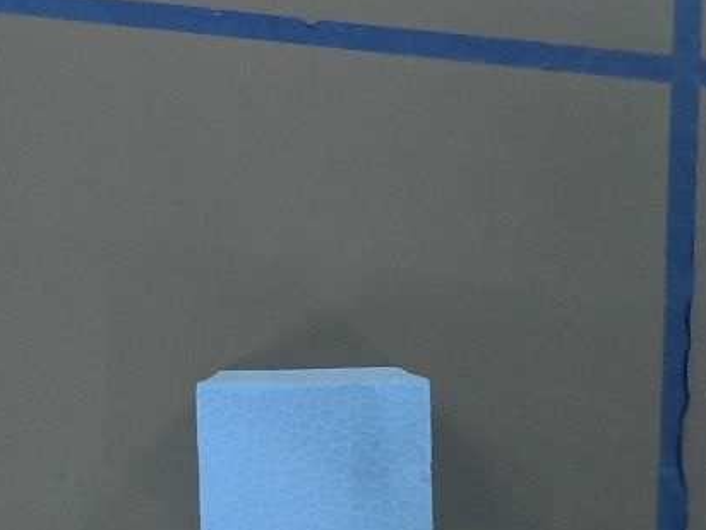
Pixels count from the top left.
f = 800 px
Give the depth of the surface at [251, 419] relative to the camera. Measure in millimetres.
200

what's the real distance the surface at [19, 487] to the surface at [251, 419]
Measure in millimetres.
108

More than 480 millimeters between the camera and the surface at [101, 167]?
nope

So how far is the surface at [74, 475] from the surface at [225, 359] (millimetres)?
62

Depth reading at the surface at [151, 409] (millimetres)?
263

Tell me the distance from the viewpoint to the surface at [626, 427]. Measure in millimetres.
272

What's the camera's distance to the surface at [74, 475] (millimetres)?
259

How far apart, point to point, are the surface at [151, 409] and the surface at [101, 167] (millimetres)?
84

